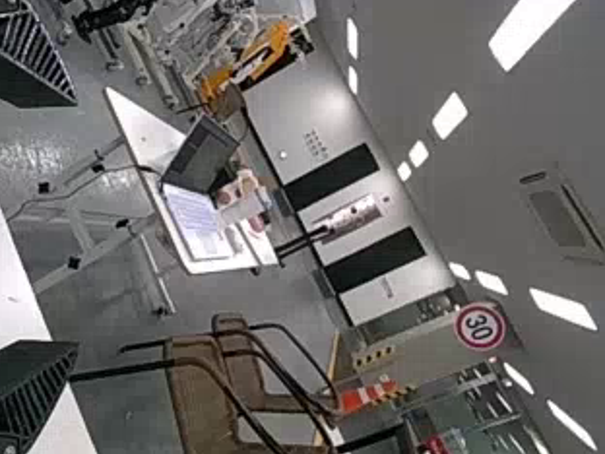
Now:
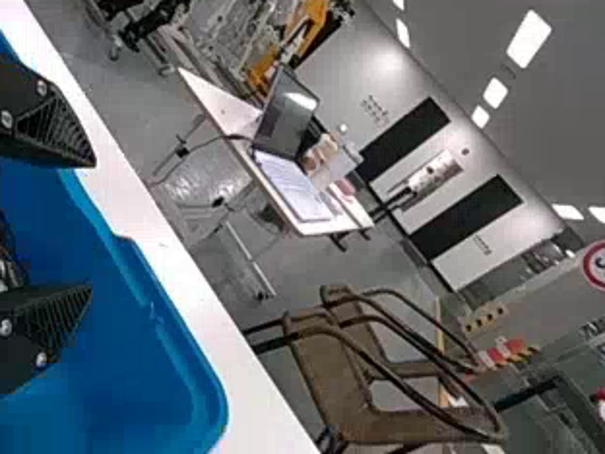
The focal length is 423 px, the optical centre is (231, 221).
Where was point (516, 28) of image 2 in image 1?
[441, 104]
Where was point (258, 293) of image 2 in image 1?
[158, 309]
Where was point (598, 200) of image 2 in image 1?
[483, 266]
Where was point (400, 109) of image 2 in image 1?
[338, 148]
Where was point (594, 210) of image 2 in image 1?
[478, 274]
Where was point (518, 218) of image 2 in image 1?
[421, 268]
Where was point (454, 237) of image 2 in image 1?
[364, 276]
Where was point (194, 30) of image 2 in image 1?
[156, 29]
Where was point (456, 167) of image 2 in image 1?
[376, 212]
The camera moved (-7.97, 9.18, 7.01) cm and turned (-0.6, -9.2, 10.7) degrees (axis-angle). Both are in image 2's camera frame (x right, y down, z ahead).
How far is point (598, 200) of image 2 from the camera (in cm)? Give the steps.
In image 1: (483, 266)
Lens distortion: small
With the camera's turn undone = (483, 266) rotated by (0.6, 9.2, -10.7) degrees = (590, 207)
Disparity in x = 590 − 598 = -8 px, too small to triangulate
Depth by eye ≈ 591.8 cm
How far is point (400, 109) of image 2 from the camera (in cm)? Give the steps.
In image 1: (338, 148)
Lens distortion: small
With the camera's turn undone = (338, 148) rotated by (0.6, 9.2, -10.7) degrees = (397, 113)
Disparity in y = 113 − 109 = 4 px, too small to triangulate
Depth by eye ≈ 803.5 cm
